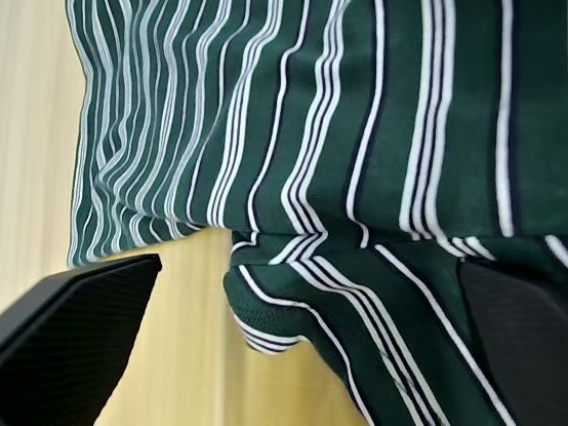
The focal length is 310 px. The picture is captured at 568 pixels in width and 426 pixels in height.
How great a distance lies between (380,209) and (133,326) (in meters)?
0.07

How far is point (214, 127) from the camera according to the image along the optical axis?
0.493 ft

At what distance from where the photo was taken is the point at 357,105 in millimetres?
90

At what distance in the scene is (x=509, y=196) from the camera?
69 millimetres

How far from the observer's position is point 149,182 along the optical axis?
182 mm

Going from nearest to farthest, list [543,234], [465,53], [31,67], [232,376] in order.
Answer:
[543,234]
[465,53]
[232,376]
[31,67]

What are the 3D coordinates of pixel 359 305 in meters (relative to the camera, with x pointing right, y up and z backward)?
(0.021, -0.026, -0.084)

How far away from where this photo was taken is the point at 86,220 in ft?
0.76

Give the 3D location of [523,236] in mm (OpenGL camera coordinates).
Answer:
(50, -5, -62)

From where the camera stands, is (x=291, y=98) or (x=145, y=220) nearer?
(x=291, y=98)

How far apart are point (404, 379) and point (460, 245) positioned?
0.125ft

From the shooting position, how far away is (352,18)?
0.09 m

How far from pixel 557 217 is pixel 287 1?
11.9 centimetres

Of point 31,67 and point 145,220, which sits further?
point 31,67

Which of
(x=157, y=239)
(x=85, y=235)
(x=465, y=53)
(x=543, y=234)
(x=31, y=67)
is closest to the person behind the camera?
(x=543, y=234)

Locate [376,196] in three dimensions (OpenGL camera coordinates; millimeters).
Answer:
(25, 4, -81)

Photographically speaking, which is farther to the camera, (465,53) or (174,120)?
(174,120)

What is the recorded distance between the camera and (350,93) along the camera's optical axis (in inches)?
3.58

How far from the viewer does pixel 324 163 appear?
91 millimetres

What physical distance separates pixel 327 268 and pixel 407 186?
3.1cm

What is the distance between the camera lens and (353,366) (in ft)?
0.28

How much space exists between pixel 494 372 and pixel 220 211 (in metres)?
0.10

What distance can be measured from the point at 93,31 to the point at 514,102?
0.957 feet
